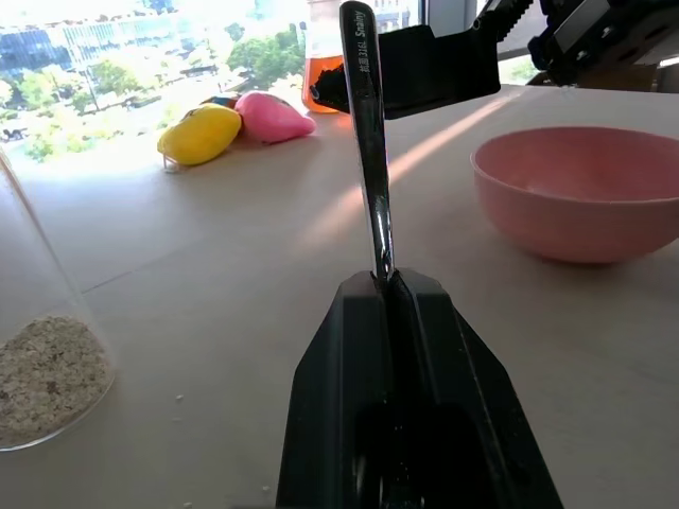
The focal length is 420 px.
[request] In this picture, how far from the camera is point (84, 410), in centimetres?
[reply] Depth: 17.8 cm.
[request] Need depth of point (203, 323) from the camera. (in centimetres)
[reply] 22.9 cm.
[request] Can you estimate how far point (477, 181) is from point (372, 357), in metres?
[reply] 0.213 m or so.
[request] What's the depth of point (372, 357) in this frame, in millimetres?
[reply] 64 mm or so.
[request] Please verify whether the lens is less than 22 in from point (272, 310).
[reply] Yes
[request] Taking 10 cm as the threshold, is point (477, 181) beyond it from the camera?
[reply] Yes
